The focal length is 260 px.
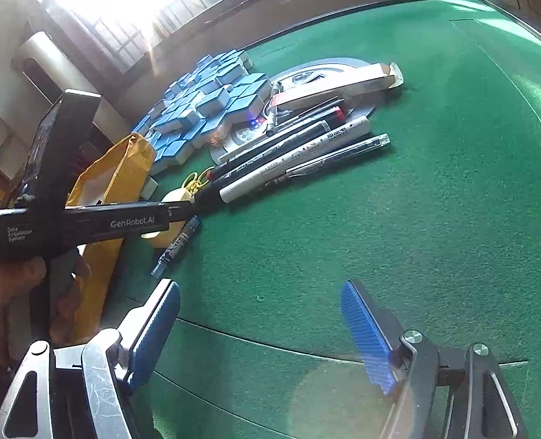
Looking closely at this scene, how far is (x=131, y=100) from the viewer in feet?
5.368

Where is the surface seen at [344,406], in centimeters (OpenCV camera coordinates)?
(3.7, 9.2, 10.1)

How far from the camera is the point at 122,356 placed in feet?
0.207

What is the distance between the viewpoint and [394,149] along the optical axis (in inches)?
7.06

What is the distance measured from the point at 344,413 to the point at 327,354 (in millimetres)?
35

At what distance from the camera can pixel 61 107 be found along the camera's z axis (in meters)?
0.110

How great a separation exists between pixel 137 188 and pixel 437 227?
0.305 meters

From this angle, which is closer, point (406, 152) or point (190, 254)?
point (406, 152)

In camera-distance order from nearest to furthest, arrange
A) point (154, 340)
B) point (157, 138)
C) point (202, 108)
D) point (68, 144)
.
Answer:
point (154, 340) → point (68, 144) → point (202, 108) → point (157, 138)

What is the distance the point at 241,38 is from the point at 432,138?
1379 millimetres

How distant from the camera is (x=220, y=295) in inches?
7.07

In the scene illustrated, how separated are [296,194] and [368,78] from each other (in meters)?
0.139

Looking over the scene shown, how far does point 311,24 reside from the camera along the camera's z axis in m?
0.503

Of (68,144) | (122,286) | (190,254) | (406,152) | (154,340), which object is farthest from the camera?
(122,286)

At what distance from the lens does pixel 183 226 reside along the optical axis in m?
0.237

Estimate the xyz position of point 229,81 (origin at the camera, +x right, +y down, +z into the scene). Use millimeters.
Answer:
(-66, -234, 397)

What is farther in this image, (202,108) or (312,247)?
(202,108)

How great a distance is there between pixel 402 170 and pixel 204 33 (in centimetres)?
149.4

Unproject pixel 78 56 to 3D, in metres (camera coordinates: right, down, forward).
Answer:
(-1.414, -1.220, 1.274)

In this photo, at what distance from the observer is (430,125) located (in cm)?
17.3

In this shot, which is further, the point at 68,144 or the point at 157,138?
the point at 157,138

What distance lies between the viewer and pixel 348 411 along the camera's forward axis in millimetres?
99

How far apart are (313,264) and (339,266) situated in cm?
1.7
